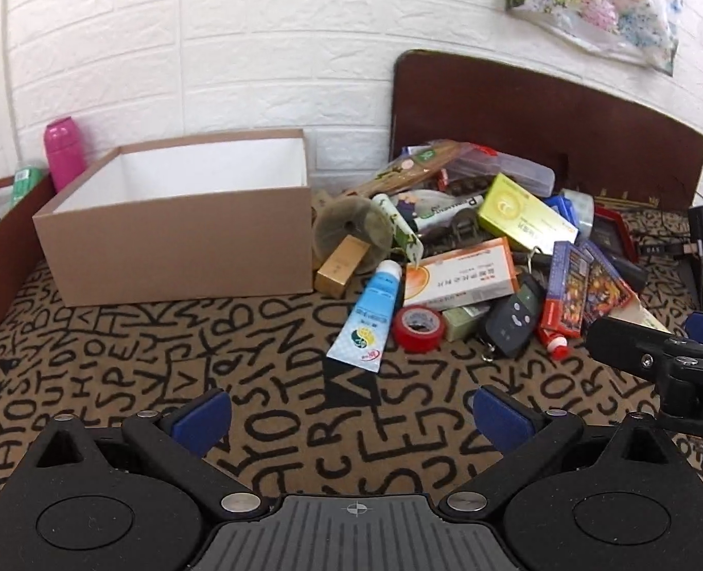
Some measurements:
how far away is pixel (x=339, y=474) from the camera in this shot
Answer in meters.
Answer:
Depth: 0.243 m.
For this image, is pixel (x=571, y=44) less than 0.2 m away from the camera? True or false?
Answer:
False.
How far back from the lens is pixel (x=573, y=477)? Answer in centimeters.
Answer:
Roughly 6.0 cm.
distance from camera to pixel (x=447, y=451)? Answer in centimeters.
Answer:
The depth is 26.0 cm.
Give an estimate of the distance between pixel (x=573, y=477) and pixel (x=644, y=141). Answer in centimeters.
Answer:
Estimated: 87.1 cm.
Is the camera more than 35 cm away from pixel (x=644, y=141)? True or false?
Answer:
True.
